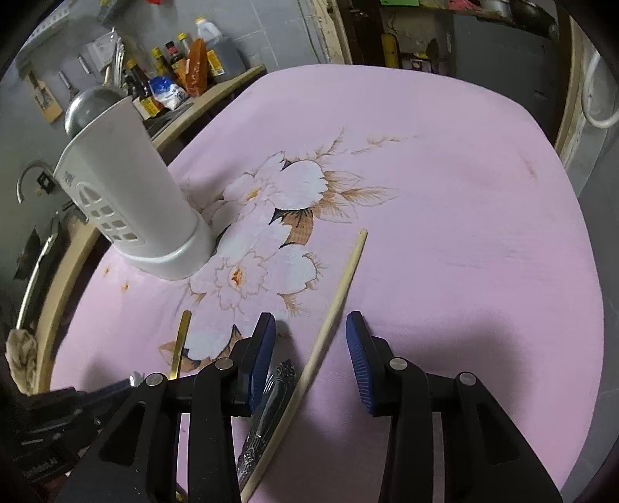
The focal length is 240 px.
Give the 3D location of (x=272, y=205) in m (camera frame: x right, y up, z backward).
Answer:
(-0.026, 0.039, -0.171)

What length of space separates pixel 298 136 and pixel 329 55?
517 millimetres

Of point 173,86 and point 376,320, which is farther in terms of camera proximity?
point 173,86

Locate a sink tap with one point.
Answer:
(19, 192)

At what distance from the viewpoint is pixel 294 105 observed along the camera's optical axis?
25.3 cm

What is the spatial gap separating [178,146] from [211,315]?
48.1 centimetres

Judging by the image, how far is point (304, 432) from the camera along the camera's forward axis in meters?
0.09

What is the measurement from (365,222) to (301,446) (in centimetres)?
13.2

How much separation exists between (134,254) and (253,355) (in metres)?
0.15

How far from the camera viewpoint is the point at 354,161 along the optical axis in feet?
0.57

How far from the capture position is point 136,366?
0.14m

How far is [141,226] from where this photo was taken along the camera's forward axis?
0.13 meters

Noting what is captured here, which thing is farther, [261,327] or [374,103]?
[374,103]

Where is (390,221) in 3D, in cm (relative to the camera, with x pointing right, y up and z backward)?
(5.1, 2.2, -13.8)

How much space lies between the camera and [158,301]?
0.526 ft

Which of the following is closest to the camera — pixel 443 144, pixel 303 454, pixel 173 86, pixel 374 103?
pixel 303 454

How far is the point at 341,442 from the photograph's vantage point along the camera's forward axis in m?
0.09

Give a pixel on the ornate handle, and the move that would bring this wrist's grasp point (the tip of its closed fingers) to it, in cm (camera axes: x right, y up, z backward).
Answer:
(267, 410), offset (-2.2, -4.1, 2.6)

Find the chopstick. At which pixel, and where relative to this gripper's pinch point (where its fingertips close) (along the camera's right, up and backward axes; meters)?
(337, 302), offset (0.015, 0.013, 0.005)

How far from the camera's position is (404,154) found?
0.16m
